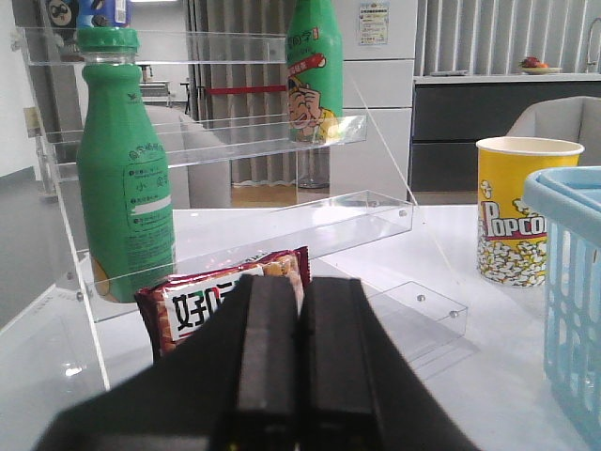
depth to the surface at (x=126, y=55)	33.0 centimeters
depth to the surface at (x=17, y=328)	51.3 centimeters
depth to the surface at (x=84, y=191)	34.7 centimeters
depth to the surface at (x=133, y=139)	33.7 centimeters
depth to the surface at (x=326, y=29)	49.4 centimeters
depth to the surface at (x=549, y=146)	59.2 centimeters
